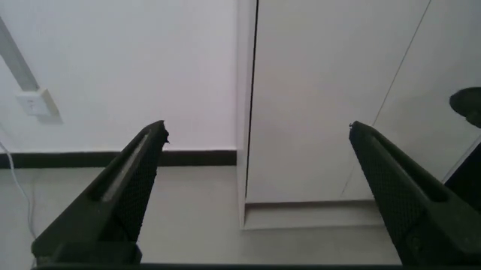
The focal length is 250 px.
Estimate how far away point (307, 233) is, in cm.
60.0
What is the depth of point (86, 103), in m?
0.597
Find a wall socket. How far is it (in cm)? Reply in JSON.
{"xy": [35, 100], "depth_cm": 56.2}
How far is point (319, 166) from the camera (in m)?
0.466
